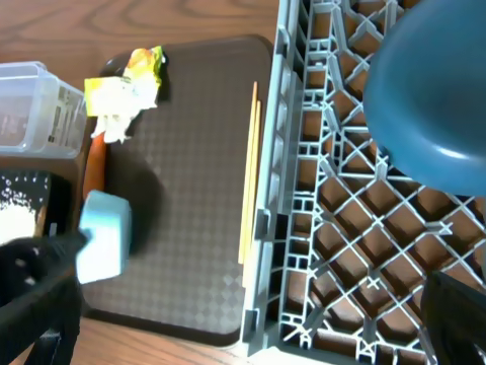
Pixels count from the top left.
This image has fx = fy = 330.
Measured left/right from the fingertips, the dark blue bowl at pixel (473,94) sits 17.3 centimetres right.
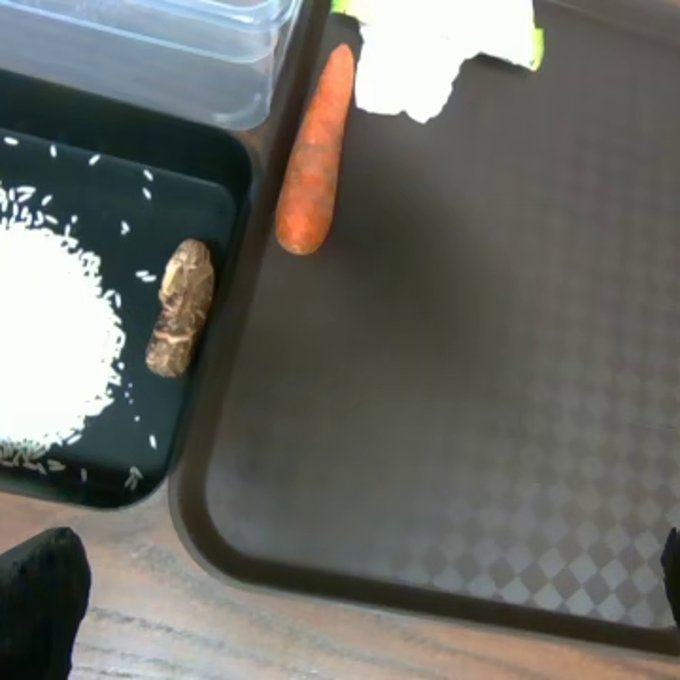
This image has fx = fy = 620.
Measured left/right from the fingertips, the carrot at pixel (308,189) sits 3.8 centimetres left.
